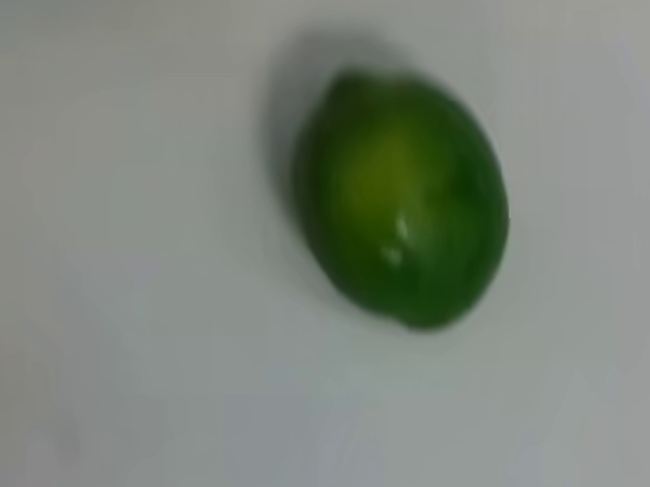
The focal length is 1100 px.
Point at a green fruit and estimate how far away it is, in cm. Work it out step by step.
Position in the image: (400, 194)
Opposite edges: (344, 295), (455, 101)
Apparent size = sqrt((455 - 344)^2 + (295 - 101)^2) = 224 px
Physical size ≈ 6.8 cm
Distance from the camera = focal length * physical size / apparent size = 1100 * 6.8 / 224 = 33.4 cm
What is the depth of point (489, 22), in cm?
39.6
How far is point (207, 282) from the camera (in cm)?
37.7
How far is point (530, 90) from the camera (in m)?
0.40
